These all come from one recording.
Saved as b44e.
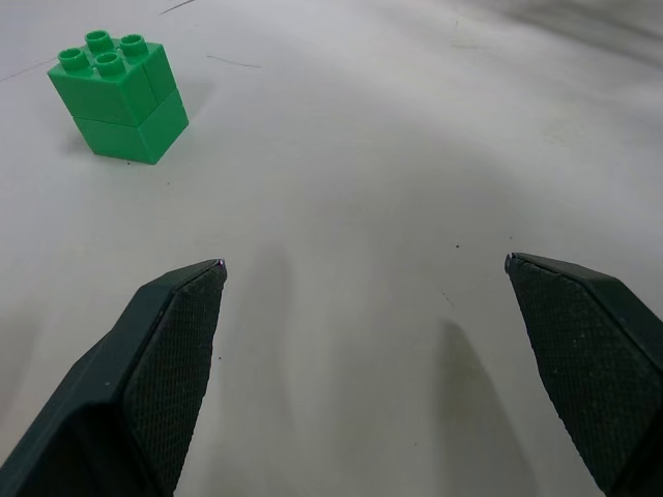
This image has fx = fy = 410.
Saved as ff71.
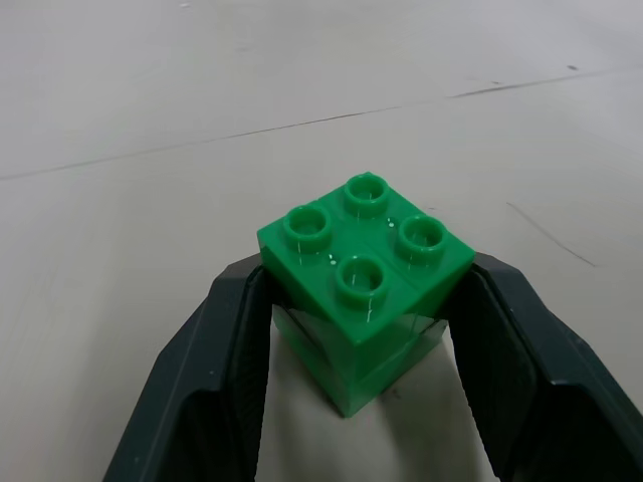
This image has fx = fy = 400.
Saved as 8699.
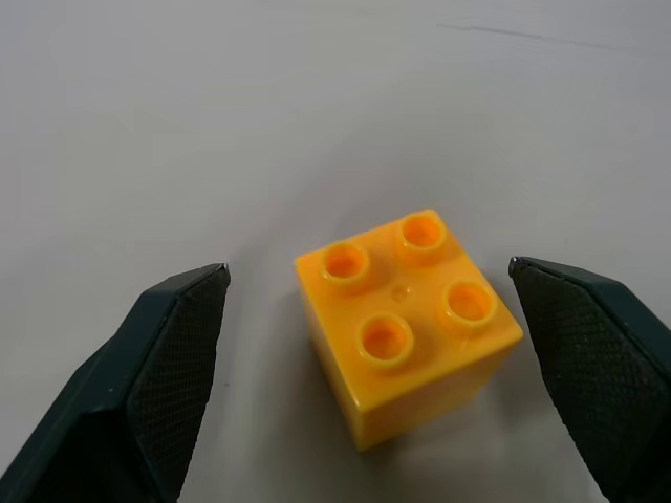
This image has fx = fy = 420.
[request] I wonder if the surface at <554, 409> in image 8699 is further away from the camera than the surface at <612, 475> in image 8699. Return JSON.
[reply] {"result": true}
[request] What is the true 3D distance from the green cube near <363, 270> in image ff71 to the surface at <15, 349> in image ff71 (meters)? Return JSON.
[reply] {"result_m": 0.103}
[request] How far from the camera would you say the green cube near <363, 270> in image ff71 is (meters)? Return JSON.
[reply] {"result_m": 0.076}
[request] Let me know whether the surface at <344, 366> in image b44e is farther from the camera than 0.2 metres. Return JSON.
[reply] {"result": false}
